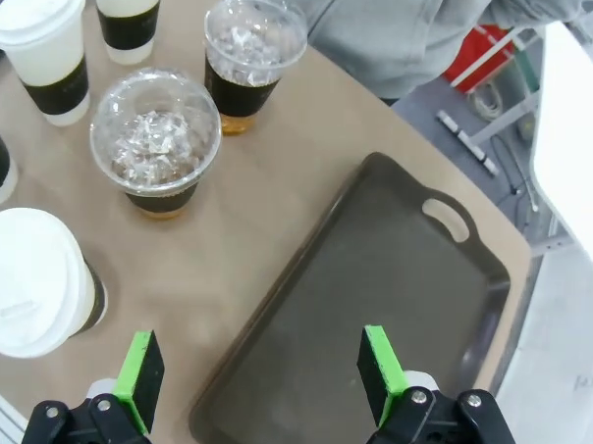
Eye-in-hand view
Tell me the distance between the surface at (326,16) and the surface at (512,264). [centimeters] That's roughly 47.9 centimeters.
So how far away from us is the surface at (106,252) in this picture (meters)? Close to 0.322 meters.
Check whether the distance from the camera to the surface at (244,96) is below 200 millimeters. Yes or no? No
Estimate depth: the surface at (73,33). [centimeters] The surface at (73,33) sits about 23.0 centimeters away.
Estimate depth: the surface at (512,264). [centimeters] It's roughly 50.0 centimeters from the lens.
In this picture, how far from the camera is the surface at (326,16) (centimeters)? It's about 45.1 centimeters away.
